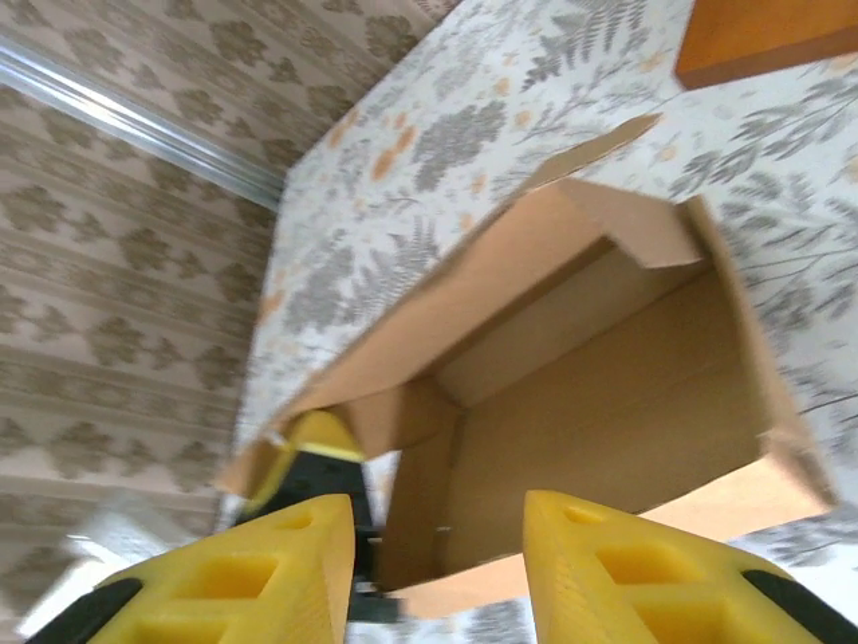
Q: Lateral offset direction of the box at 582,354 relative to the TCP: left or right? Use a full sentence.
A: To reach the box at 582,354, the hand has to go right.
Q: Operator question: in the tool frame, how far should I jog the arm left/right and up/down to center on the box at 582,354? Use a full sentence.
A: The sideways and vertical offset from the gripper's axis to the box at 582,354 is 8.0 centimetres to the right and 6.3 centimetres down.
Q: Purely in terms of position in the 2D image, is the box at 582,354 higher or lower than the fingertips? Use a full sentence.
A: The box at 582,354 is higher in the 2D image.
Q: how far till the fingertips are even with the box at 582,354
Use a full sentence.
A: Depth-wise, along the approach, the box at 582,354 lies in front of the fingers by 17.6 centimetres.
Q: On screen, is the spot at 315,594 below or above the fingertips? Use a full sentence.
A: In the image, the spot at 315,594 is below the fingertips.
